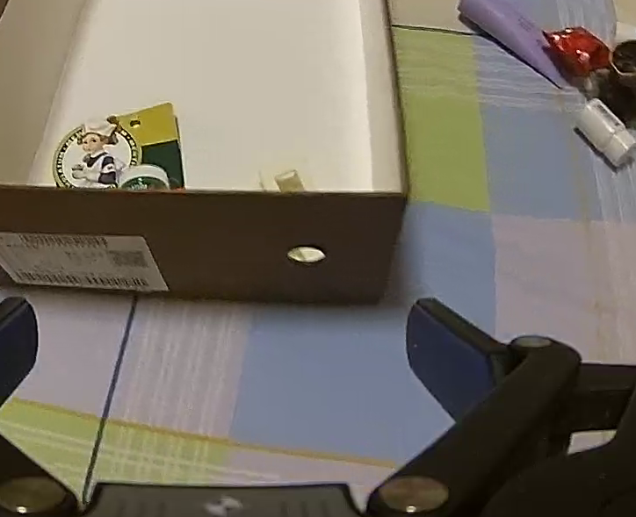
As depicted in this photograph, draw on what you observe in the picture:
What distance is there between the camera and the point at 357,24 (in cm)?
50.1

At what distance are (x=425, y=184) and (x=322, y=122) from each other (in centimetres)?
8.5

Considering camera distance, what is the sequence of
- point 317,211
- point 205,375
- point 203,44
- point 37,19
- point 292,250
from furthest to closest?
point 203,44
point 37,19
point 205,375
point 292,250
point 317,211

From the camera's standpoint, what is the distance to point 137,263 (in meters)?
0.348

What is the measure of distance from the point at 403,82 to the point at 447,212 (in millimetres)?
115

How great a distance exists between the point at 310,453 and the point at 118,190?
0.582 feet

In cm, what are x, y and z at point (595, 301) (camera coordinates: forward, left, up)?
(40.1, -18.0, -3.3)

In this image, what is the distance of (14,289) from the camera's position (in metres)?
0.386

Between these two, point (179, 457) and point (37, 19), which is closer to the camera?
point (179, 457)

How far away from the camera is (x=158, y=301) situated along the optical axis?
1.277ft

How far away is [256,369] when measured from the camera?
1.229 feet

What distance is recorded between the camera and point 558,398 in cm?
8.5

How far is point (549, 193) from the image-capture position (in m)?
0.438

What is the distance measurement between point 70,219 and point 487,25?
36.4cm

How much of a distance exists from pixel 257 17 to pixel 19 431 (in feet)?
1.179

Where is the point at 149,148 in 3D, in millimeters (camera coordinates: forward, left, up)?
(436, 115, 74)

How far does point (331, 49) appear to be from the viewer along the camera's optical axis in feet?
1.599

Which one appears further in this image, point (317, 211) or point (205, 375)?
point (205, 375)

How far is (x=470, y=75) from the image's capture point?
1.595 ft

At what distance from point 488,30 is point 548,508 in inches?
19.61

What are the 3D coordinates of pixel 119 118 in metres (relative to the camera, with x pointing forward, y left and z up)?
(0.444, 0.140, 0.099)

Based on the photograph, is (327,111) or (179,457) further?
(327,111)

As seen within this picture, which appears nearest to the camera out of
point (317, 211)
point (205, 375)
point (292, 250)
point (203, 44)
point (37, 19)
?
point (317, 211)
